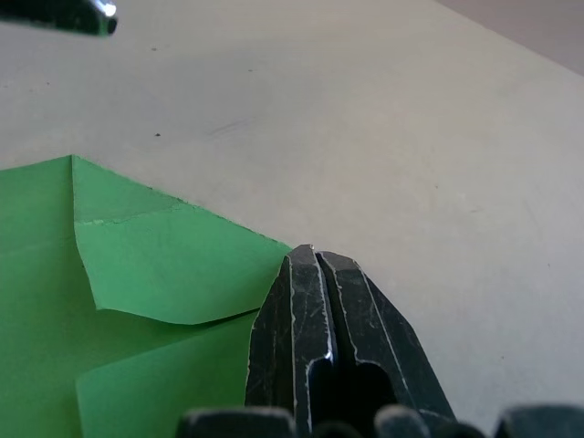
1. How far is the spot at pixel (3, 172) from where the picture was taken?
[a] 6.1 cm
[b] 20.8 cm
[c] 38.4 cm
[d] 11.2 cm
d
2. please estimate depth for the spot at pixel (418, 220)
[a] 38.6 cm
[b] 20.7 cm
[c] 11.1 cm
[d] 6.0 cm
c
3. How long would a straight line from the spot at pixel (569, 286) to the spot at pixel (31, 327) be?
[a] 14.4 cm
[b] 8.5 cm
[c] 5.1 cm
a
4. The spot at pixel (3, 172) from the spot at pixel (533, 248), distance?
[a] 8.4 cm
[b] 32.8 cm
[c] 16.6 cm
c
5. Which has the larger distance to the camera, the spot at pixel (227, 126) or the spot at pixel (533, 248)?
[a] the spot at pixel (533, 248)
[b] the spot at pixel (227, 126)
b
